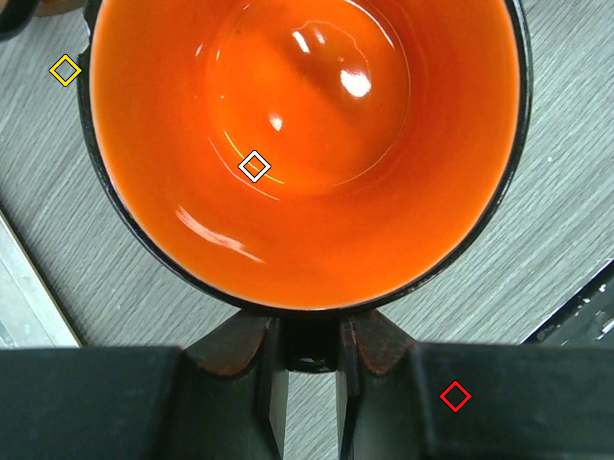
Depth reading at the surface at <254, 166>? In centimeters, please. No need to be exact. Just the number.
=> 15
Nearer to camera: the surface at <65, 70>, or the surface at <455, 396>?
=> surface at <455, 396>
